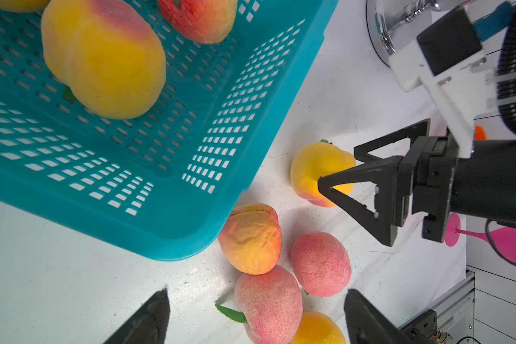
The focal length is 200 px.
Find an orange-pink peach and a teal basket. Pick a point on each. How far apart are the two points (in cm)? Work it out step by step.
Orange-pink peach: pixel (267, 295), depth: about 20.8 cm
Teal basket: pixel (144, 181), depth: about 19.0 cm
Gap in the image plane: about 15.9 cm
Depth gap = 20.8 - 19.0 = 1.8 cm
Total distance = sqrt(gap in the image plane^2 + depth gap^2) = sqrt(15.9^2 + 1.8^2) = 16.0 cm
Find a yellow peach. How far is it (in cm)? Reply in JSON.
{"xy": [103, 49], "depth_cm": 13.2}
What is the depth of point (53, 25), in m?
0.127
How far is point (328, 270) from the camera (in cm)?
23.9
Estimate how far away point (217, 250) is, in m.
0.248
